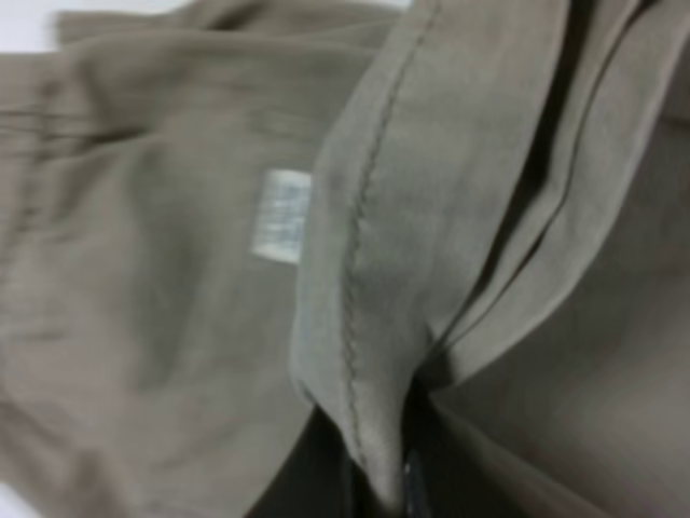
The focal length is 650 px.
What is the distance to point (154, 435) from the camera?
0.20m
